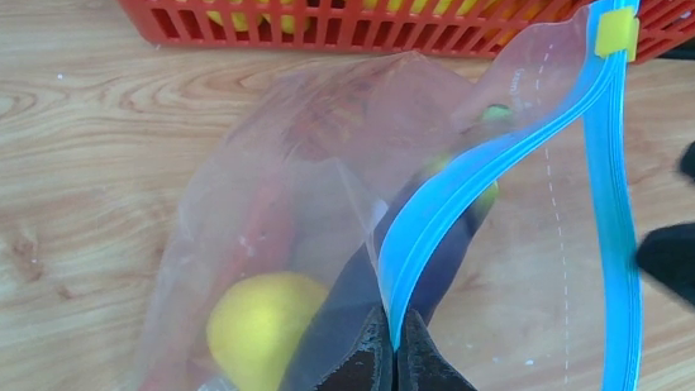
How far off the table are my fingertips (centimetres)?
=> The drop is 21.8 centimeters.
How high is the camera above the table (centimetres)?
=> It's 36.5 centimeters up.
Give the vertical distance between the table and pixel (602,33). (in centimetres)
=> It's 23.7 centimeters up.
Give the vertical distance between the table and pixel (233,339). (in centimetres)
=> Its height is 8.1 centimeters.
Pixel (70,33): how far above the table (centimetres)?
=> It's 0.0 centimeters up.
